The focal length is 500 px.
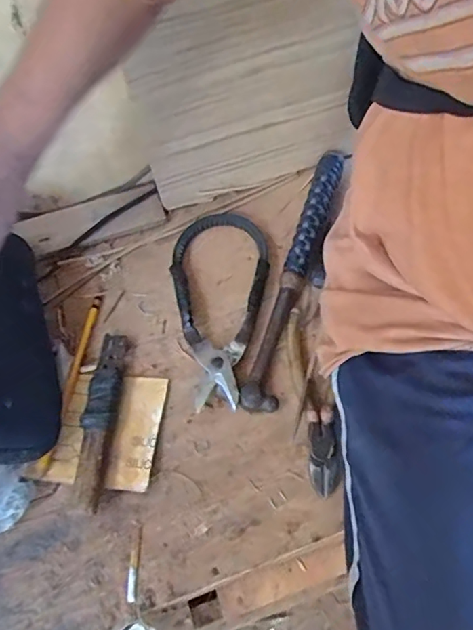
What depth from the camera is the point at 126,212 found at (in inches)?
21.59

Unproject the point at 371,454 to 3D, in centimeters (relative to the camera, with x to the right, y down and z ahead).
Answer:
(8.8, 9.1, 32.4)

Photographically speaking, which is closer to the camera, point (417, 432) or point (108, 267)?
point (417, 432)

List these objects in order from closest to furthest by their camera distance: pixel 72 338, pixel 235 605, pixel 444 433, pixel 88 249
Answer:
pixel 444 433 < pixel 235 605 < pixel 72 338 < pixel 88 249

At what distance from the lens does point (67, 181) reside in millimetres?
547

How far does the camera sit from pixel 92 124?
496 mm

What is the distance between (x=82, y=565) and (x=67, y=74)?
0.37m

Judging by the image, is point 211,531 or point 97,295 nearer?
point 211,531

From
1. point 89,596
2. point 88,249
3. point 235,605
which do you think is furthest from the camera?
point 88,249

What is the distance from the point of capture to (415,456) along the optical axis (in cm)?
30.7

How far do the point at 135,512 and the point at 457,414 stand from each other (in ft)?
0.85

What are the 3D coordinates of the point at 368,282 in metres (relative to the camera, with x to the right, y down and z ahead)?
(0.097, -0.024, 0.367)

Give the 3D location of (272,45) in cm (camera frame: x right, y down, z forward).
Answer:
(3.4, -25.9, 48.1)

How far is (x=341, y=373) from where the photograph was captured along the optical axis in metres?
0.37

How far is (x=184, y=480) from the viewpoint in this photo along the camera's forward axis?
1.363 feet

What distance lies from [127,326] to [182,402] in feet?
0.33

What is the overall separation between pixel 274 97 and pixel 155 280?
225 mm

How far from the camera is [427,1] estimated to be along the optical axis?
7.98 inches

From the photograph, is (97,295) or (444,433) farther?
(97,295)

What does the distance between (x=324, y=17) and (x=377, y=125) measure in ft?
0.68

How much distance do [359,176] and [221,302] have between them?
197 millimetres

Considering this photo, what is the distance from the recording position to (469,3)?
0.19m

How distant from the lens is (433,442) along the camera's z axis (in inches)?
12.11
